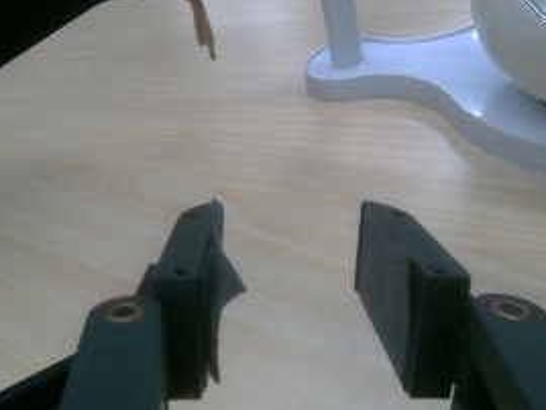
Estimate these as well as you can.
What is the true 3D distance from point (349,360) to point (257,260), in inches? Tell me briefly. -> Roughly 2.6 in in a straight line.
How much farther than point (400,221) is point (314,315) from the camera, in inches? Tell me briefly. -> About 3.3 in.
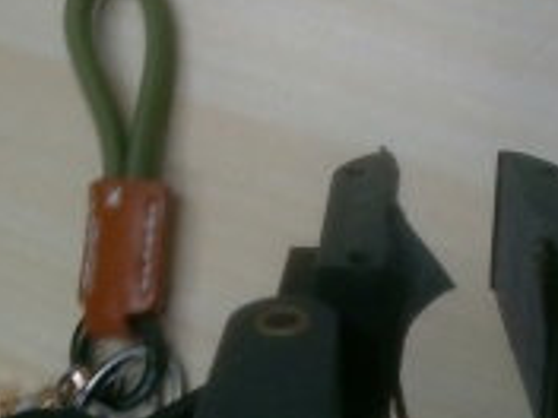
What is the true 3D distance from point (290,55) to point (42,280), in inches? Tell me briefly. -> Roughly 3.6 in in a straight line.
